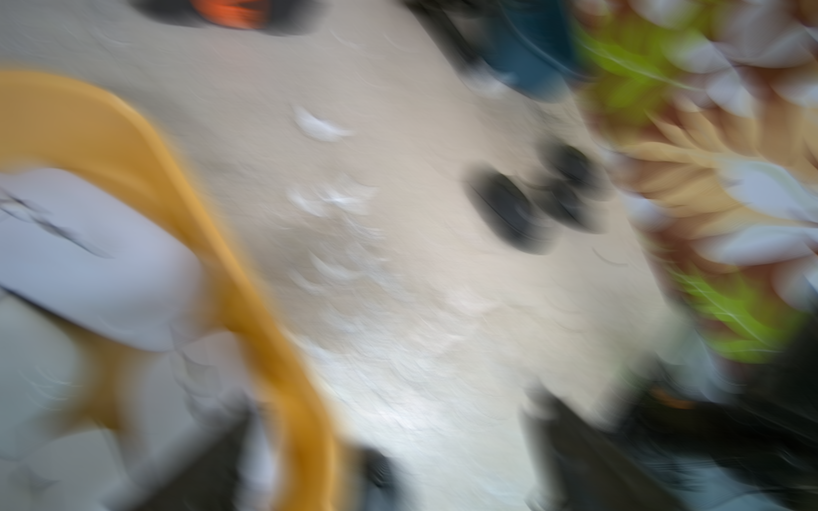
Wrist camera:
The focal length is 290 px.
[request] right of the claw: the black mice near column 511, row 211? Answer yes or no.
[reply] yes
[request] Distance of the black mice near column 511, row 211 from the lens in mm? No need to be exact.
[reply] approximately 319 millimetres
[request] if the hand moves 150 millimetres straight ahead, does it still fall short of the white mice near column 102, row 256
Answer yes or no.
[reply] no
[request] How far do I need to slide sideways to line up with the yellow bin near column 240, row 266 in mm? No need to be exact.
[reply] left 81 millimetres
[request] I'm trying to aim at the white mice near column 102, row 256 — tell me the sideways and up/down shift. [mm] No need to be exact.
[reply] left 153 millimetres, then up 20 millimetres
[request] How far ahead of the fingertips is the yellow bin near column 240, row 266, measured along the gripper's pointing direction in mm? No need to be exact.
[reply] approximately 60 millimetres
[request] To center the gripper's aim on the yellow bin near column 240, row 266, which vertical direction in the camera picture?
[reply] up
